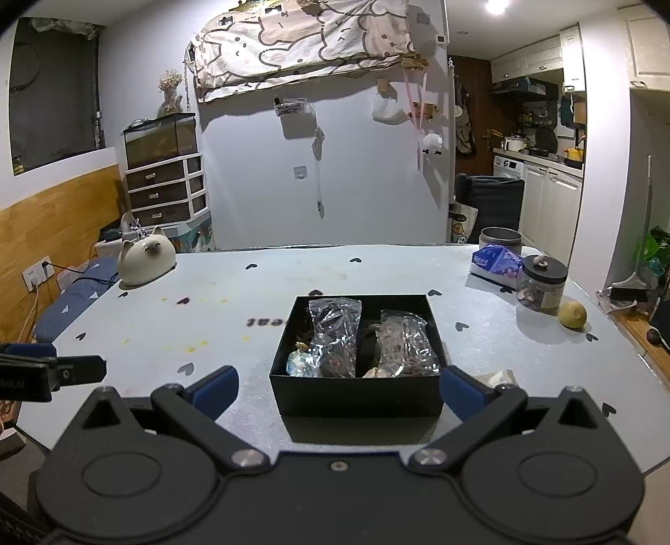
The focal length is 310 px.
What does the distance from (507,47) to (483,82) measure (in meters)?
0.71

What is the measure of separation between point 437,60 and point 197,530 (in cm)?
146.3

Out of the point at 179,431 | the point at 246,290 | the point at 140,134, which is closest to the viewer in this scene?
the point at 179,431

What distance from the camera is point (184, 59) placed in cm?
101.8

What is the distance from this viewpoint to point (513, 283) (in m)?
0.57

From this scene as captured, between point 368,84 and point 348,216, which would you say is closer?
point 368,84

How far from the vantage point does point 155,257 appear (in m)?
0.71

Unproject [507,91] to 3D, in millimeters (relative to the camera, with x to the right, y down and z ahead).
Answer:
(1662, -1995, 2316)

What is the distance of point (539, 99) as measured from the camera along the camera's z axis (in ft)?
7.33

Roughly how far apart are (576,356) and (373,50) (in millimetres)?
1263

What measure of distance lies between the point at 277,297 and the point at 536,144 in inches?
119.90

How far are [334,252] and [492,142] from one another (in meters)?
3.02

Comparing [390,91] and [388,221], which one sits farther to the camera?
[388,221]

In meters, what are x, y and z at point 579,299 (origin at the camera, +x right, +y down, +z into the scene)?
(0.510, 0.017, 0.526)

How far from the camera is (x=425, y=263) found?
2.338 feet

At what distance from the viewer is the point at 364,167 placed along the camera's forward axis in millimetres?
1281

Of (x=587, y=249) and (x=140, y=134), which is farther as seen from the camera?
(x=587, y=249)

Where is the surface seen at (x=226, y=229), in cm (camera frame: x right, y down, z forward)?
(-56.9, -30.7, 145.1)

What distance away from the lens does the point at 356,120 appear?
1180 millimetres

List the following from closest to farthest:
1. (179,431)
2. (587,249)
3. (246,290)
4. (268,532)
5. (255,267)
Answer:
(268,532) → (179,431) → (246,290) → (255,267) → (587,249)

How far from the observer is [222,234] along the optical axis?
1.46 metres

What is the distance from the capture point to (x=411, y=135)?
119.2 centimetres

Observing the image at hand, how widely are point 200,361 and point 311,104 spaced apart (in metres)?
1.15
